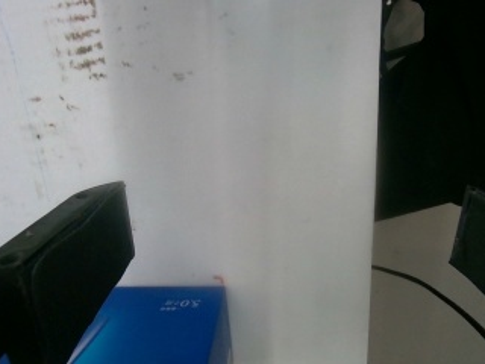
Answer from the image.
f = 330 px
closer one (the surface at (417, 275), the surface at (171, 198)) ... surface at (171, 198)
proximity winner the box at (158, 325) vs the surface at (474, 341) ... box at (158, 325)
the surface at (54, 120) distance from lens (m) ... 0.292
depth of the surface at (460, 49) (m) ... 0.356
